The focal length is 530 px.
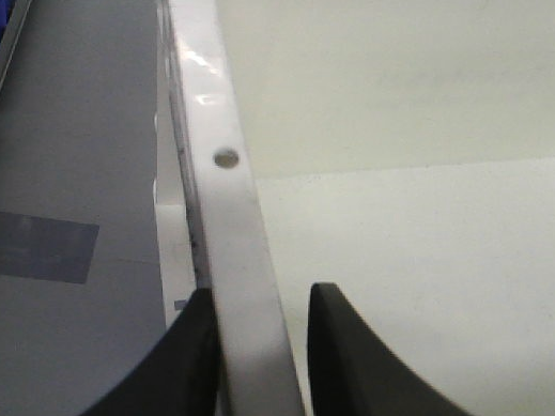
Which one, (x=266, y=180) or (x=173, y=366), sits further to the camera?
(x=266, y=180)

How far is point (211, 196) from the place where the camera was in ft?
0.365

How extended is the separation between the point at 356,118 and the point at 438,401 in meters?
0.368

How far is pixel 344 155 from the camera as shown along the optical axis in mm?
562

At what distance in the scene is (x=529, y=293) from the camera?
89.0cm

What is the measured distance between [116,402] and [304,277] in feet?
0.636

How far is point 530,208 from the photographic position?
1.075 m

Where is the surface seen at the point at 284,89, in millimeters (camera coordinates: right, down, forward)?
(5, -80, 354)

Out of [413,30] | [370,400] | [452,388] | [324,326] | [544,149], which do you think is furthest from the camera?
[544,149]

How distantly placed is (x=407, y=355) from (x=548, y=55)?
13.11 inches

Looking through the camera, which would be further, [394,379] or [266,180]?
[266,180]

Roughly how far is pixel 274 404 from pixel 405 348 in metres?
0.480

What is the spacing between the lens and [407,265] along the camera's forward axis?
68.7 cm

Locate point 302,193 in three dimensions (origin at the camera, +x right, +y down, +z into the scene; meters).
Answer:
(0.030, -0.018, 0.632)

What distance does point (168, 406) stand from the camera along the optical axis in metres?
0.072

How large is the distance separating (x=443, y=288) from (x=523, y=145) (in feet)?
1.536

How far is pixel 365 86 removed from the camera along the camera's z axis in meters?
0.388

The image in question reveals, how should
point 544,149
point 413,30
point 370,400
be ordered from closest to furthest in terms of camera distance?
point 370,400 → point 413,30 → point 544,149

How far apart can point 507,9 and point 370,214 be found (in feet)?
1.132

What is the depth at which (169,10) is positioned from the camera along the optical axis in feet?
0.430

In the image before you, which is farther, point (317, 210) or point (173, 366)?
point (317, 210)

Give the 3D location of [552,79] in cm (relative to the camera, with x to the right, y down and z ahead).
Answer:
(34.2, -16.0, 66.5)

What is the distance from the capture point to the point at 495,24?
388 mm
